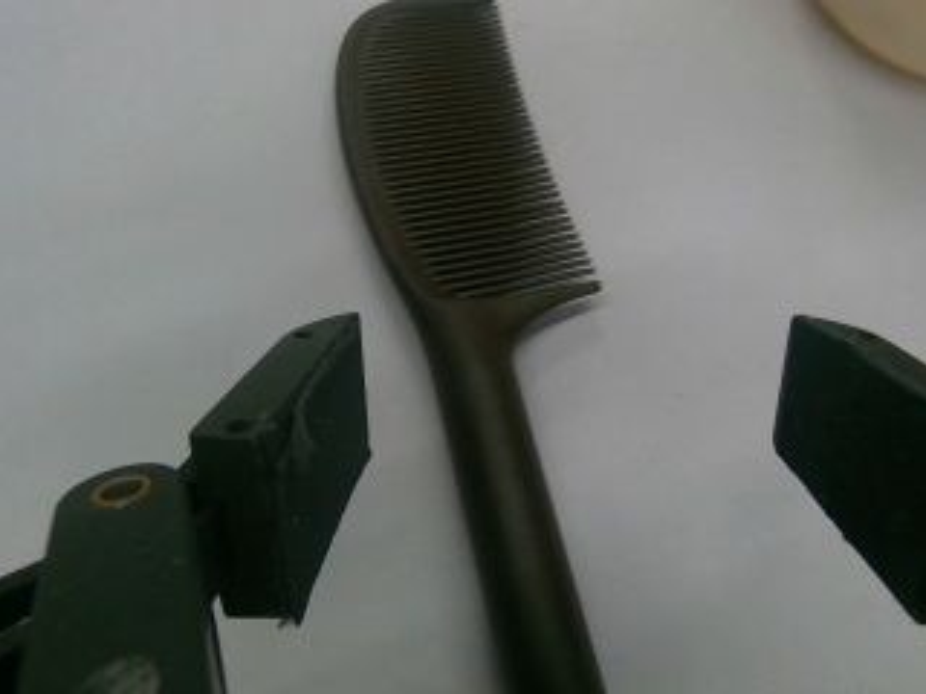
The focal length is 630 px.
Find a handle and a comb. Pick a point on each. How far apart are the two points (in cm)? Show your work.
Handle: at (510, 519), depth ~ 13.3 cm
Comb: at (481, 253), depth ~ 15.4 cm
Offset in the image plane ~ 6.0 cm
Depth offset = 15.4 - 13.3 = 2.1 cm
Distance = sqrt(offset in the image plane**2 + depth offset**2) = sqrt(6.0**2 + 2.1**2) = 6.4 cm
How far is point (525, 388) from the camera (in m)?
0.152
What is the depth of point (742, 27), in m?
0.190
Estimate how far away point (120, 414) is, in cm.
14.7
